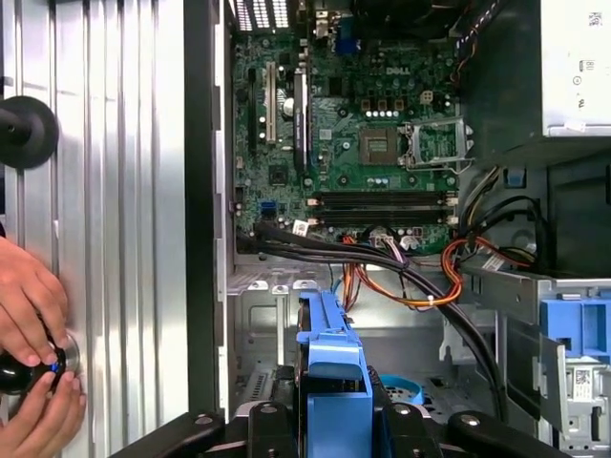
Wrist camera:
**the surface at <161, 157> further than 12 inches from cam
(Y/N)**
Y

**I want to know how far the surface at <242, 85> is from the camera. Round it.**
16 inches

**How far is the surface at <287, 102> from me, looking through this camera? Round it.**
16 inches

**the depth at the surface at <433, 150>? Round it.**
16 inches

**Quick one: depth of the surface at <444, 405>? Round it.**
15 inches

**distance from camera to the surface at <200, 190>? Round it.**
10 inches

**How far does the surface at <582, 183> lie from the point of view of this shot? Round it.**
14 inches

